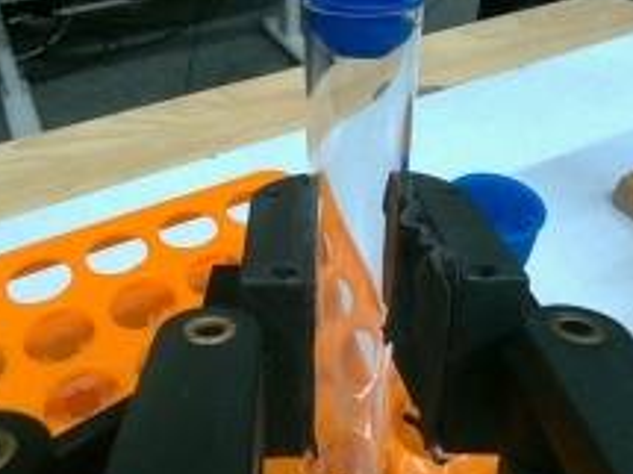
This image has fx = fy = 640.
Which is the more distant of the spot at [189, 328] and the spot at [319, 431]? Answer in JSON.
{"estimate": "spot at [319, 431]"}
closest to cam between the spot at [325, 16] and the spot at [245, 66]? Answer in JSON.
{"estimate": "spot at [325, 16]"}
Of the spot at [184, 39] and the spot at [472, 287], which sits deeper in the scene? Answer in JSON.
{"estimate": "spot at [184, 39]"}
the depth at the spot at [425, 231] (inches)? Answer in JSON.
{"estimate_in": 3.3}
